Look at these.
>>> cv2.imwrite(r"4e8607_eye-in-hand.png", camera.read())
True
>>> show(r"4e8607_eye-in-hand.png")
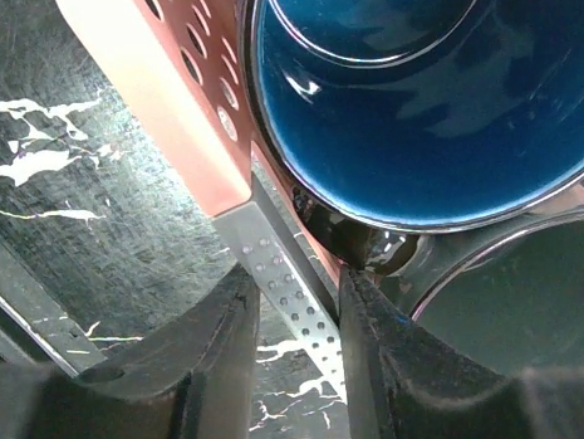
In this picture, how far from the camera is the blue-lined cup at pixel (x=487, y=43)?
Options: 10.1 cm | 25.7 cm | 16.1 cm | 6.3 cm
16.1 cm
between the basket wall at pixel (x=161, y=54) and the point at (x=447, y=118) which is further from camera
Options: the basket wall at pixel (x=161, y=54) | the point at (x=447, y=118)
the point at (x=447, y=118)
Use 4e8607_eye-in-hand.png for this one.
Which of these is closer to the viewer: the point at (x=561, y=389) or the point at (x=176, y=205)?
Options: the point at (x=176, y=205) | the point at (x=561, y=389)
the point at (x=561, y=389)
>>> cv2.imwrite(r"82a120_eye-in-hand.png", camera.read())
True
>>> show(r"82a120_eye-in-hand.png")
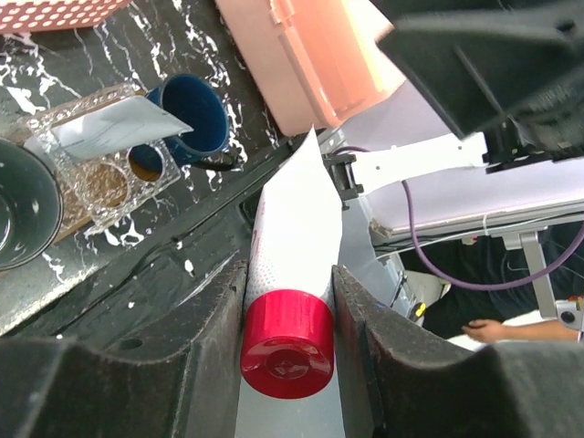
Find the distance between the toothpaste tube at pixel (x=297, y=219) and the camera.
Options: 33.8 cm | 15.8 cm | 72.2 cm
15.8 cm
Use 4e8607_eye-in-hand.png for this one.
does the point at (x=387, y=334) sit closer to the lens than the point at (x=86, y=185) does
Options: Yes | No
Yes
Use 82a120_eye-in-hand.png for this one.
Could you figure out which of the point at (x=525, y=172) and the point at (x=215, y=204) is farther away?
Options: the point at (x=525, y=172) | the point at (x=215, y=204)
the point at (x=525, y=172)
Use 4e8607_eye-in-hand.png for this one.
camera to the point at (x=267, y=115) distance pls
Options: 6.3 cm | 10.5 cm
10.5 cm
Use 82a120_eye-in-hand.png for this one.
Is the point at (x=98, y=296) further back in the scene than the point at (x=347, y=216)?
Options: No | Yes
No
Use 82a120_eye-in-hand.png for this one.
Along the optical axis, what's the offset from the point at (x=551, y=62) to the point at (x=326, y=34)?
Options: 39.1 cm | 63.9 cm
39.1 cm
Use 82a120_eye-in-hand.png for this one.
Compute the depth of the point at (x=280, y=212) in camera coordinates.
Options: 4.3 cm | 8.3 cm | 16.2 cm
16.2 cm
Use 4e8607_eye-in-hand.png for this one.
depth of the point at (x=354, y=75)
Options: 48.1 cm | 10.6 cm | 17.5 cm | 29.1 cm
17.5 cm
